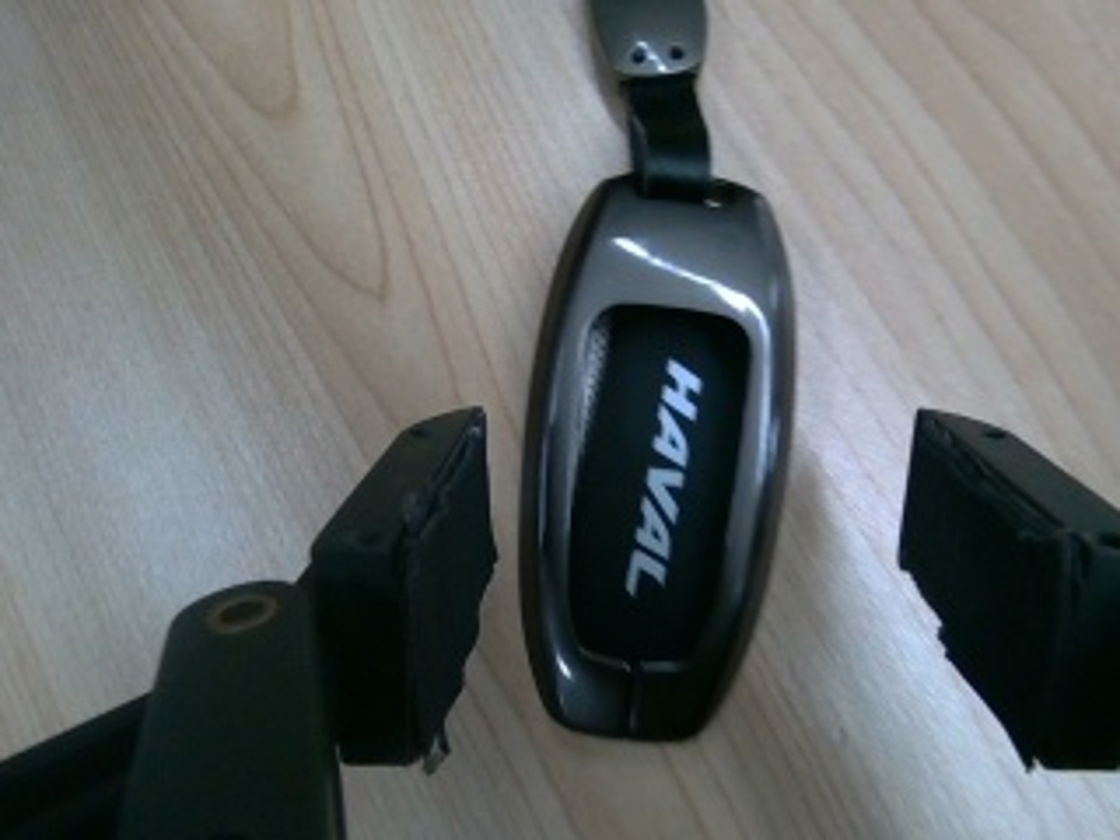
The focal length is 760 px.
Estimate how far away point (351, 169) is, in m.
0.139
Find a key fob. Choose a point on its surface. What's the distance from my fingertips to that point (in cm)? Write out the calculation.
Where the fingertips would meet: pixel (692, 463), depth ≈ 11.2 cm
Key fob: pixel (663, 390), depth ≈ 12.1 cm
Forward = object depth - fingertip depth = 12.1 - 11.2 = 0.9 cm
Right of the fingertips ≈ -0.4 cm
Down from the fingertips ≈ -1.1 cm
Distance = sqrt(forward^2 + right^2 + down^2) = sqrt(0.9^2 + (-0.4)^2 + (-1.1)^2) = 1.5 cm
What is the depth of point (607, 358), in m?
0.120
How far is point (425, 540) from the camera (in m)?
0.075
